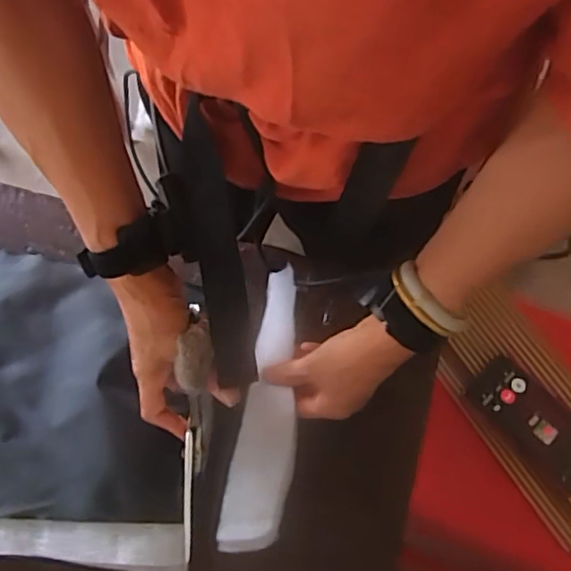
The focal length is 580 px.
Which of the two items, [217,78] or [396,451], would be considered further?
[396,451]

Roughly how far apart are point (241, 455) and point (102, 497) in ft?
0.395

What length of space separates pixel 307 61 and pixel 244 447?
0.329 m

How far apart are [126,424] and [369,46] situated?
1.257 ft

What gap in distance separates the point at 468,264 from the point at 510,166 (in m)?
0.067

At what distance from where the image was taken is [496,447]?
2.202ft

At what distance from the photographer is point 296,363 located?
0.488m

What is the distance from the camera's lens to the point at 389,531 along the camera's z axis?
496 mm

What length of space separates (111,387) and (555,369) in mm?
519

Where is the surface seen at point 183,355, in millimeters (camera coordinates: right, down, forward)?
(-78, 54, 441)

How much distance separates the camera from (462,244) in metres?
0.392

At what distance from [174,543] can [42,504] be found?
11.4 cm

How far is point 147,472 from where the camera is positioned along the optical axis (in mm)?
488

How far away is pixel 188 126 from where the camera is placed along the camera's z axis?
0.403m

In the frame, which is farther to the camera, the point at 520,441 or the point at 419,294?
the point at 520,441

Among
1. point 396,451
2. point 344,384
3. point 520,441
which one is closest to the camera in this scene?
point 344,384

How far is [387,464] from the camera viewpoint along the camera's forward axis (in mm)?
521

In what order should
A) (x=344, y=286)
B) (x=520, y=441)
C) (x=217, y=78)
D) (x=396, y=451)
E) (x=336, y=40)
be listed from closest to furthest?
1. (x=336, y=40)
2. (x=217, y=78)
3. (x=396, y=451)
4. (x=344, y=286)
5. (x=520, y=441)

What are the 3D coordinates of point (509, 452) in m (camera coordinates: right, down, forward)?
(0.257, 0.192, 0.667)

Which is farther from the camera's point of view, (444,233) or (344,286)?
(344,286)

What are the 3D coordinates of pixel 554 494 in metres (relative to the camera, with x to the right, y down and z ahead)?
(0.299, 0.233, 0.646)

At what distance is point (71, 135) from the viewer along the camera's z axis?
1.190 feet

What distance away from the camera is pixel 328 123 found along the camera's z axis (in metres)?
0.295
